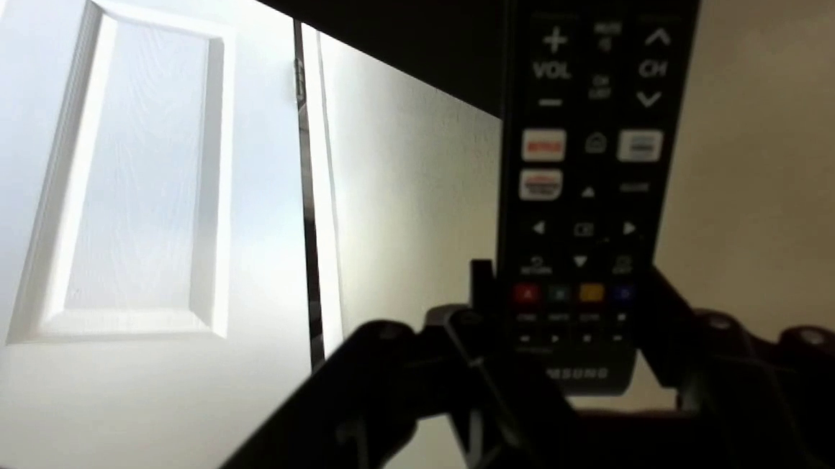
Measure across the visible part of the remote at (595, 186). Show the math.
True size ~ 4.3 cm
Edge pixels: (500, 182), (664, 190)
Size in pixels = sqrt((664 - 500)**2 + (190 - 182)**2) = 164 px
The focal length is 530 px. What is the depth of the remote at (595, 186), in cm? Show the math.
Distance = focal length * true size / size in pixels = 530 * 4.3 / 164 = 13.9 cm
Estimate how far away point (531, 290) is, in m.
0.150
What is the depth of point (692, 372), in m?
0.123
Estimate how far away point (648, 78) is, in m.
0.127
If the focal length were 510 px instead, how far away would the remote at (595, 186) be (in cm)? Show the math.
Distance = focal length * true size / size in pixels = 510 * 4.3 / 164 = 13.4 cm
